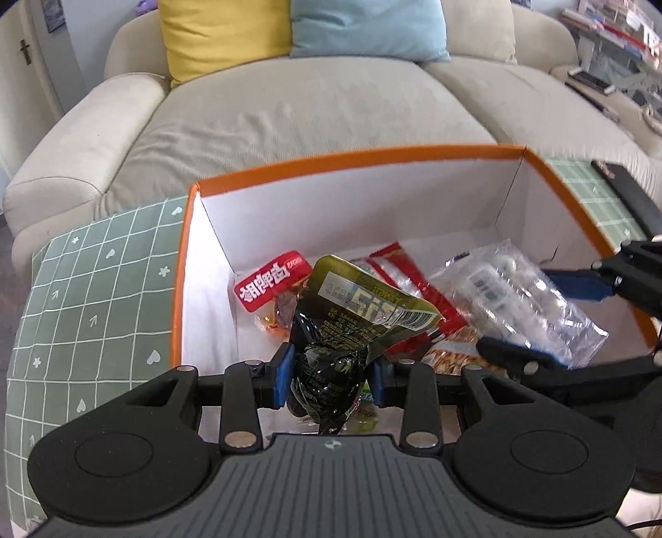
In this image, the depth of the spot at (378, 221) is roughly 27.6 cm.
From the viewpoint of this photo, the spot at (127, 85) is 60.0 cm away.
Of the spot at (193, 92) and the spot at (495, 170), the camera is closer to the spot at (495, 170).
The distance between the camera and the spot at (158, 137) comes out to 47.3 cm.
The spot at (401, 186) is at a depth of 24.7 cm.
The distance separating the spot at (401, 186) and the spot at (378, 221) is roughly 4.2 cm.
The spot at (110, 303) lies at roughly 27.9 cm from the camera.
